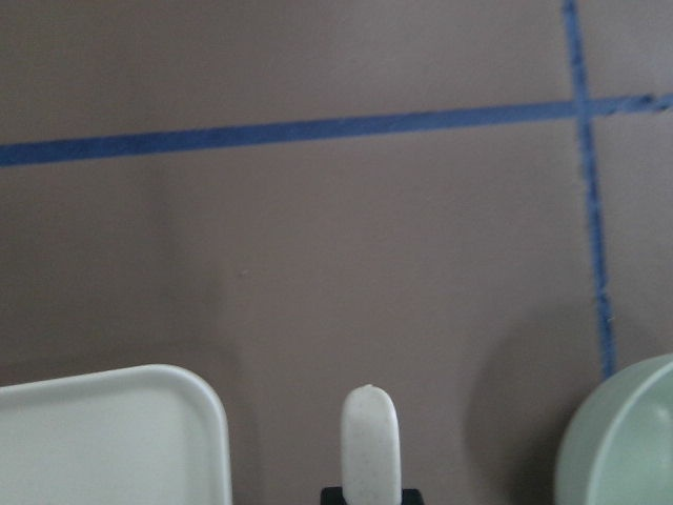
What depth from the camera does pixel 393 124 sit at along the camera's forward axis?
258 mm

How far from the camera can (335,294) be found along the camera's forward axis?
0.25m

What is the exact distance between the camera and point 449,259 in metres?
0.26

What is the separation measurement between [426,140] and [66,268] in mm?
188

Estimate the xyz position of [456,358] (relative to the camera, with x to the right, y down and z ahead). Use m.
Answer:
(0.064, 0.054, 0.259)

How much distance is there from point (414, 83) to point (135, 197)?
0.506ft

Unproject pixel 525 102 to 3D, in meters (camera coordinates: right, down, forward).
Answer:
(0.105, -0.086, 0.274)

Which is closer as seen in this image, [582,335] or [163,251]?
[163,251]

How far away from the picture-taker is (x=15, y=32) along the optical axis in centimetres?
22.4

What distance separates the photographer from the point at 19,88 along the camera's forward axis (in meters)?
0.22

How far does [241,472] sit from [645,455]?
221mm

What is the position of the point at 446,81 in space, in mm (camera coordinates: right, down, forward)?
(59, -94, 265)

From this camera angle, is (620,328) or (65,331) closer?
(65,331)

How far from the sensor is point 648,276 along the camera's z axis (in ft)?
0.93

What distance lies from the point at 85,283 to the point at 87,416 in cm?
6.0

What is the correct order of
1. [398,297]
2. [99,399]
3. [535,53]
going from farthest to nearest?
[535,53] → [398,297] → [99,399]

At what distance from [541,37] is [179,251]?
23.1cm

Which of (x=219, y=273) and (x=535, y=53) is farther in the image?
(x=535, y=53)

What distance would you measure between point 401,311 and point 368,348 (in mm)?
26

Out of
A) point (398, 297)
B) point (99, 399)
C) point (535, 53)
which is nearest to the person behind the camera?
point (99, 399)

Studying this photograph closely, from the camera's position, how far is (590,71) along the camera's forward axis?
28.3 centimetres

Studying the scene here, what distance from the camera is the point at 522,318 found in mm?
267

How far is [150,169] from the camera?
9.19 inches
